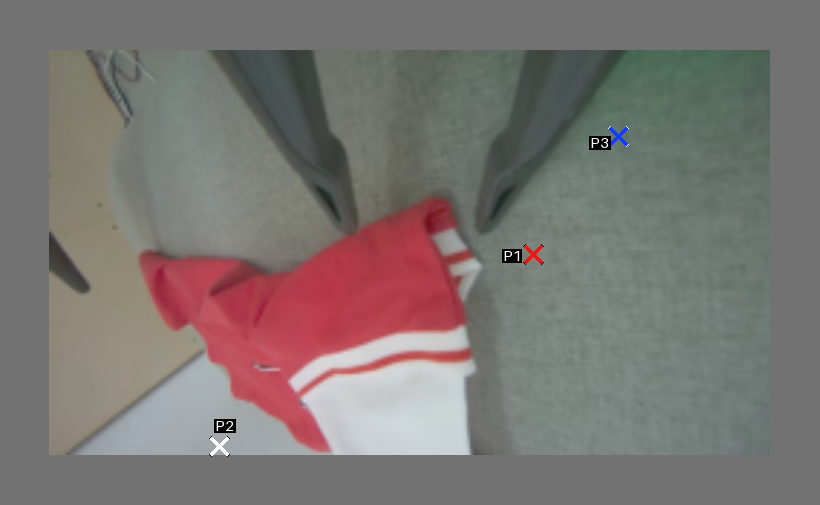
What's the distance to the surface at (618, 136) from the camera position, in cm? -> 6.9 centimeters
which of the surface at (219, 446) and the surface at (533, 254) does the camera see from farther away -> The surface at (219, 446)
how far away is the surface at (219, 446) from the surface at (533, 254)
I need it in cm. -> 99.2 centimeters
